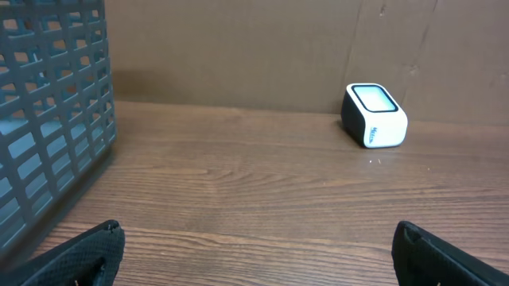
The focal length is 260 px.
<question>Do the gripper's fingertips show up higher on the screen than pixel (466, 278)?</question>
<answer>Yes.</answer>
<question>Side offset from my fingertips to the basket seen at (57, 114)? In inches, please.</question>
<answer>7.8 in to the left.</answer>
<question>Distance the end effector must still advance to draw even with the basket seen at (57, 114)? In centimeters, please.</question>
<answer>17.4 cm.</answer>
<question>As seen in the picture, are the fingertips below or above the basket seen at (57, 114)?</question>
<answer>Below.</answer>
